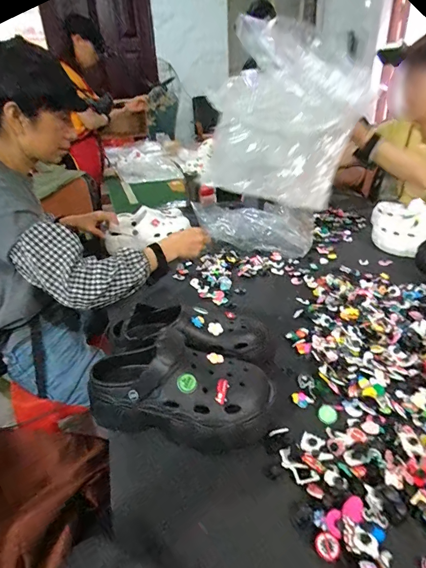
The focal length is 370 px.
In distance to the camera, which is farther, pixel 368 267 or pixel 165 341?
pixel 368 267

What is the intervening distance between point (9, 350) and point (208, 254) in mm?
560

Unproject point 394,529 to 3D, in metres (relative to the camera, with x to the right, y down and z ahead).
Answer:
(0.200, 0.271, 0.403)

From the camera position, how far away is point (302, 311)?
0.767m

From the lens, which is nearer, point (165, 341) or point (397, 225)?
point (165, 341)

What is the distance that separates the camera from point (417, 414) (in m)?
0.530

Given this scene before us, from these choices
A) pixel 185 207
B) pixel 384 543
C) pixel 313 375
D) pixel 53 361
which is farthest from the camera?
pixel 185 207

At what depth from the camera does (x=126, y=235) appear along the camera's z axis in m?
1.077

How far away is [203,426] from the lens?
19.33 inches

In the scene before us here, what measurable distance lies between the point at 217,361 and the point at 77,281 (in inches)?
14.38

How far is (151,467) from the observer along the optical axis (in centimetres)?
50.1

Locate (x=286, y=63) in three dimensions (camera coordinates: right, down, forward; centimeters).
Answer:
(15.9, -47.6, 79.0)

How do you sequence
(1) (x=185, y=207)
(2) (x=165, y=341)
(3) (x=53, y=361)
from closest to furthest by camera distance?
(2) (x=165, y=341) → (3) (x=53, y=361) → (1) (x=185, y=207)

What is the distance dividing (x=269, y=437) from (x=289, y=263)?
538mm

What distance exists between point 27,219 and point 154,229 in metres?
0.341

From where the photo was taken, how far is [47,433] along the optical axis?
980 mm

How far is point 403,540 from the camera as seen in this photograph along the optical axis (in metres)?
0.394

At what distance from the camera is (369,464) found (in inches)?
18.22

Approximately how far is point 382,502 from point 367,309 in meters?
0.367

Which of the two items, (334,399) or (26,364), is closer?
(334,399)

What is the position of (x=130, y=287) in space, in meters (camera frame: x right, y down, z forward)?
(-0.176, 0.007, 0.782)

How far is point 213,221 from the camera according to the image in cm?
110.8

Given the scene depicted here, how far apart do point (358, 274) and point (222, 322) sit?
0.429m
